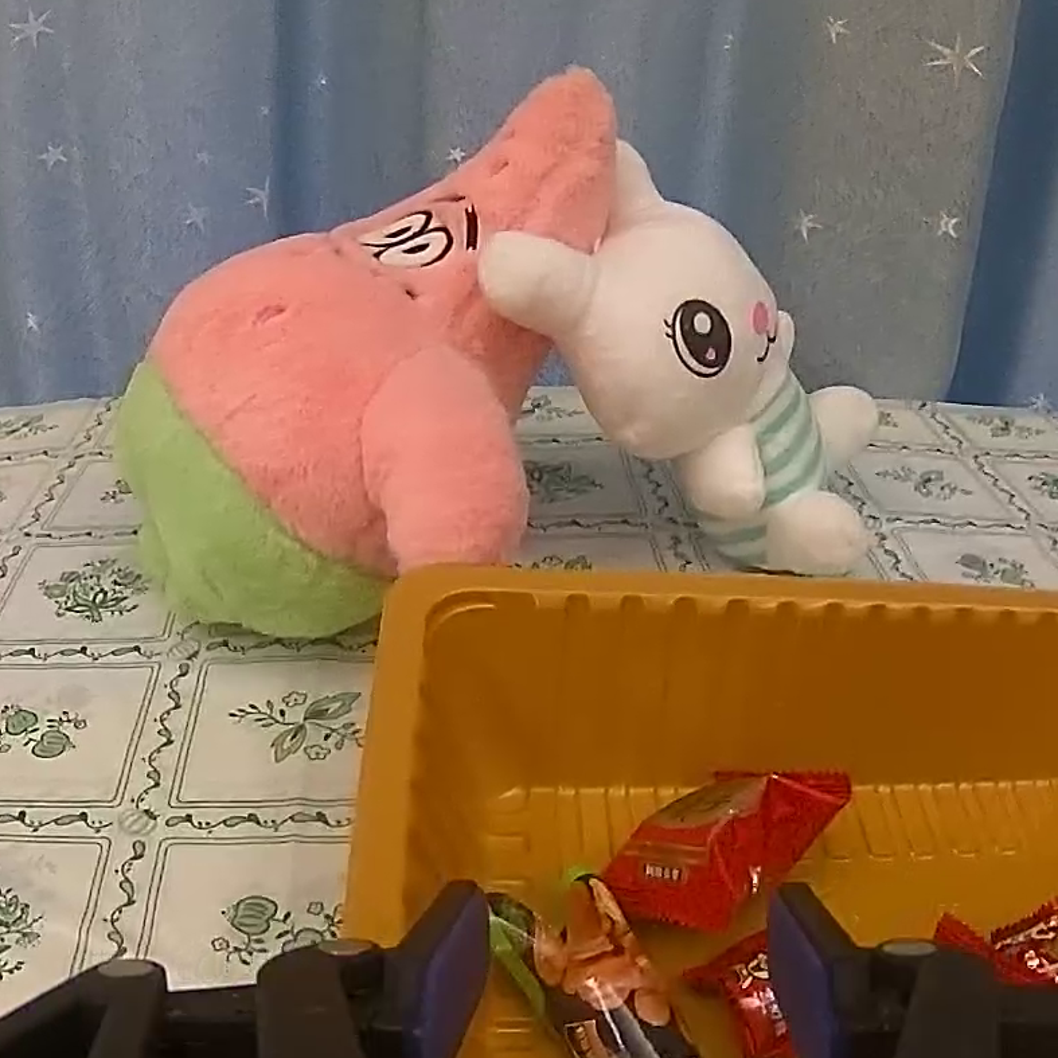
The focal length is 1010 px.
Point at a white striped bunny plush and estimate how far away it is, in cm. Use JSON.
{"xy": [671, 334], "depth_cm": 34.2}
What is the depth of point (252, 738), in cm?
31.4
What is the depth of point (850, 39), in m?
0.493
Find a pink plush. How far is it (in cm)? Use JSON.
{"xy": [350, 370], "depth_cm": 30.1}
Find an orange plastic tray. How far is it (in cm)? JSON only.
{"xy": [1022, 740], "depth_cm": 32.1}
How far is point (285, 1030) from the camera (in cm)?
8.1
